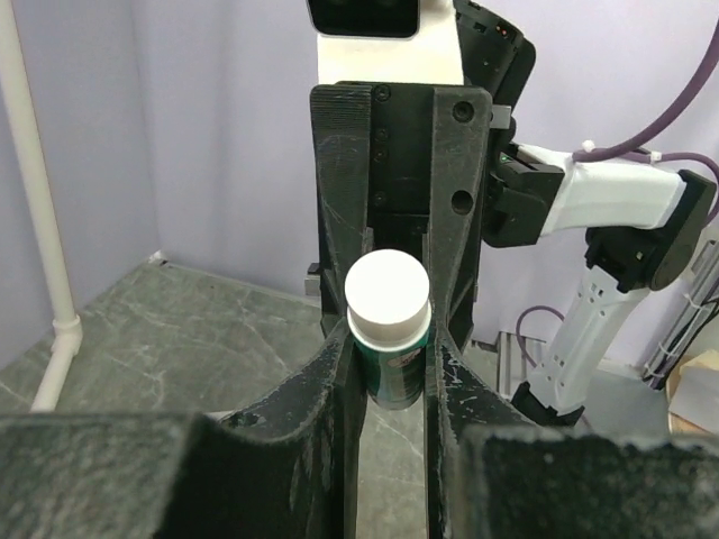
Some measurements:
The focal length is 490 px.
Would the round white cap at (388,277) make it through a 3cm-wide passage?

Yes

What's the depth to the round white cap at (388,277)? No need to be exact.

The camera is 11cm from the round white cap at (388,277).

